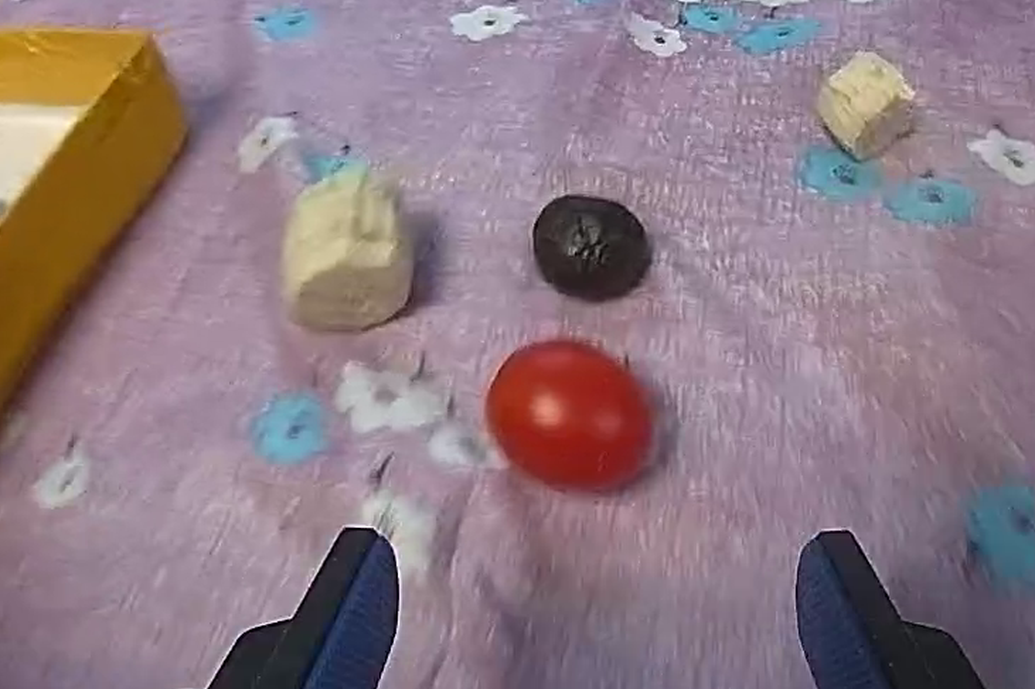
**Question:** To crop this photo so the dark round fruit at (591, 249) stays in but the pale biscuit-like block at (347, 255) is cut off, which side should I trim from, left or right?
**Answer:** Left

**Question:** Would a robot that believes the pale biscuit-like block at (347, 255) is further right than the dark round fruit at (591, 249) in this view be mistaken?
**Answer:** Yes

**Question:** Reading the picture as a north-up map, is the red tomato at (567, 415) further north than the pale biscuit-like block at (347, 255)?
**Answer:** No

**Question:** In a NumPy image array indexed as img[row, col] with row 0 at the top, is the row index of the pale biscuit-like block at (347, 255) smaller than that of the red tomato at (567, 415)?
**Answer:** Yes

